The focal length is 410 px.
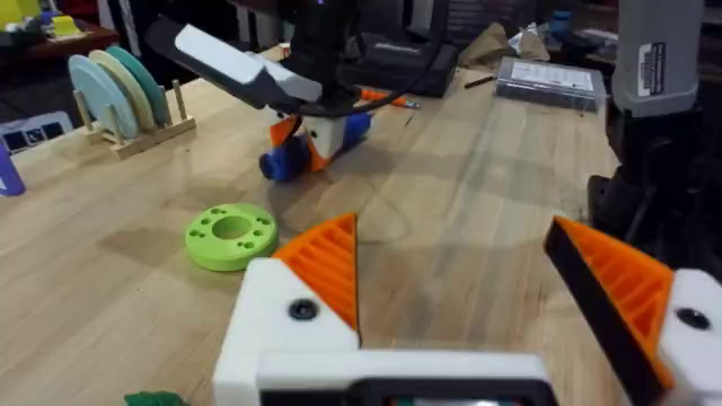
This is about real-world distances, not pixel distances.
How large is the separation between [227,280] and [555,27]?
5.348 ft

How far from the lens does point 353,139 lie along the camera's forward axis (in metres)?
0.602

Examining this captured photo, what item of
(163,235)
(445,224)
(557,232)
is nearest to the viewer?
(557,232)

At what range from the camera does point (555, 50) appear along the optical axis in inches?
57.35

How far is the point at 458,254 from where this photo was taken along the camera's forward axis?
1.402ft

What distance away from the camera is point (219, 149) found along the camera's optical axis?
57.7cm

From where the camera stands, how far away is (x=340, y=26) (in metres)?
0.413

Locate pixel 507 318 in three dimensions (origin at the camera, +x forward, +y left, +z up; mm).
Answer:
(363, -132, -98)

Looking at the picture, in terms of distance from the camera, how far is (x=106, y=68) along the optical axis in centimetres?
51.5

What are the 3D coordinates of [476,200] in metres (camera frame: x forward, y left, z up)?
(0.511, -0.148, 0.009)

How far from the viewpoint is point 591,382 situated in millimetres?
317

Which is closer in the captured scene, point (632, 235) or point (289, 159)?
point (632, 235)

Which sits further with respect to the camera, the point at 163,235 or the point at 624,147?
the point at 163,235

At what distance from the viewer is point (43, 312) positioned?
1.115 feet

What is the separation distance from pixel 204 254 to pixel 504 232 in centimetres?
31.8

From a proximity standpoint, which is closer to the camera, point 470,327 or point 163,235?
point 470,327

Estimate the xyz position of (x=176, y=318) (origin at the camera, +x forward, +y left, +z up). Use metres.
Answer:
(0.343, 0.151, -0.093)

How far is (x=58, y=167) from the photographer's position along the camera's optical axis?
20.42 inches

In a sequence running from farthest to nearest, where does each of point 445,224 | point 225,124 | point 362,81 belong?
point 362,81
point 225,124
point 445,224

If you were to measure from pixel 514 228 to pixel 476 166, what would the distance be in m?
0.139

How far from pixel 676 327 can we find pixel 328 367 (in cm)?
11.8

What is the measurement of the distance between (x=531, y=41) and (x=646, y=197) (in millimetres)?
1202

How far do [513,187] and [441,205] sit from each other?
11.4 cm
